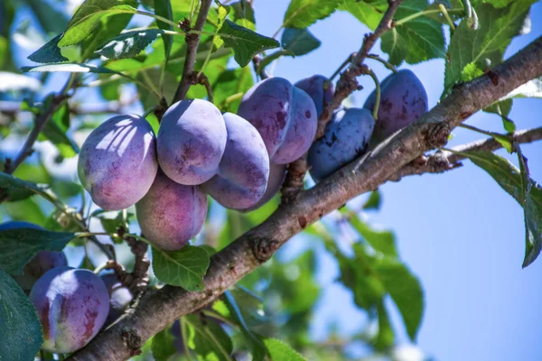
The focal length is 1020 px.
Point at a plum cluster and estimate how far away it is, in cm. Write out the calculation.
Pixel: (232, 152)
Opposite edges: (88, 189), (425, 97)
Apparent span = √((425 − 88)² + (189 − 97)²) = 349 px
Physical span ≈ 18.6 cm
Depth = focal length × physical span ÷ apparent span = 1020 × 18.6 ÷ 349 = 54.4 cm
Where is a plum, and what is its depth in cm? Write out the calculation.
Pixel: (118, 161)
Opposite edges: (104, 208), (133, 115)
Apparent span = √((133 − 104)² + (208 − 115)²) = 97 px
Physical span ≈ 4.9 cm
Depth = focal length × physical span ÷ apparent span = 1020 × 4.9 ÷ 97 = 51.5 cm
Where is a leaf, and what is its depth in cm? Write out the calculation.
Pixel: (129, 43)
Opposite edges: (98, 53), (163, 31)
Apparent span = √((163 − 98)² + (53 − 31)²) = 69 px
Physical span ≈ 3.6 cm
Depth = focal length × physical span ÷ apparent span = 1020 × 3.6 ÷ 69 = 53.2 cm
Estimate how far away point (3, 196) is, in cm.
63.5
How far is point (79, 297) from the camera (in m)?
0.541
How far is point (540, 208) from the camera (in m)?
0.590
